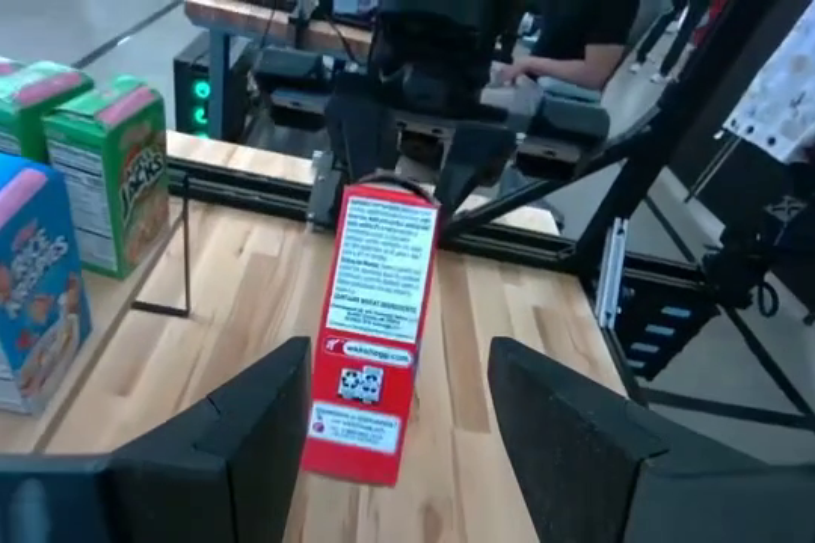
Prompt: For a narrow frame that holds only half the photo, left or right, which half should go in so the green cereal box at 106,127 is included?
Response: Left

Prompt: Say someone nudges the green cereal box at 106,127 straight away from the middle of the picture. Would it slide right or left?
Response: Left

